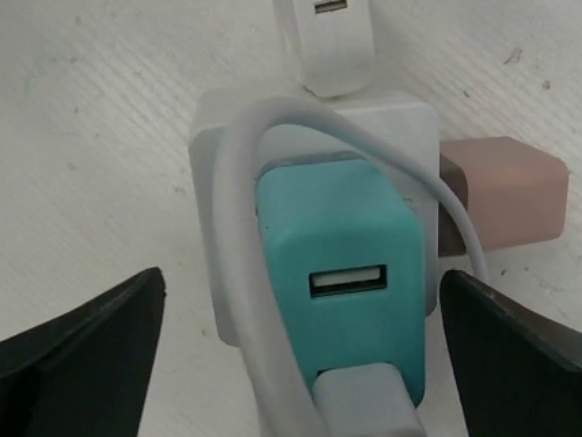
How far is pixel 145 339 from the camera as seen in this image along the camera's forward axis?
136 mm

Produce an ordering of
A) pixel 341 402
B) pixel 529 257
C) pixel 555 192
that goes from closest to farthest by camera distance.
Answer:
pixel 341 402 < pixel 555 192 < pixel 529 257

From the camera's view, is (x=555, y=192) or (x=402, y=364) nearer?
(x=402, y=364)

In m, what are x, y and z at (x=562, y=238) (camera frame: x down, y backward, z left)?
(0.007, -0.187, -0.097)

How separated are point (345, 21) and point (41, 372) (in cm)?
8.9

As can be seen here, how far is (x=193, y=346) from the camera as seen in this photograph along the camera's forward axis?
0.224m

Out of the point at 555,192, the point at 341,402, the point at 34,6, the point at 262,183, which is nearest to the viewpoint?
the point at 341,402

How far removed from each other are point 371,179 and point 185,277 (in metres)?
0.139

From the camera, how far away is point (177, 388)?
0.747ft

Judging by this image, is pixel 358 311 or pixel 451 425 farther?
pixel 451 425

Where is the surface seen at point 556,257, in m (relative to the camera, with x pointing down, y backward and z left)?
(0.014, -0.188, -0.095)

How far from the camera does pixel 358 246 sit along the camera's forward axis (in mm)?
84

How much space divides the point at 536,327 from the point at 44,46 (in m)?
0.215

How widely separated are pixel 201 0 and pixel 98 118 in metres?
0.064

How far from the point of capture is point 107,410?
0.112 m

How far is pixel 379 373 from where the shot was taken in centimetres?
8.7

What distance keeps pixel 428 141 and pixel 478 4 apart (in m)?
0.089

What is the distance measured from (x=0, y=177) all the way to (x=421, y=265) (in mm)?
211

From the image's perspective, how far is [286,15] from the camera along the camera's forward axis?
0.122 meters

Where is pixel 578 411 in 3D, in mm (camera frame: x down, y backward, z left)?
(27, -72, -40)

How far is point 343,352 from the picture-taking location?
0.088 m

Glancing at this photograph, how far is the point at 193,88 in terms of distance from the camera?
0.692 feet
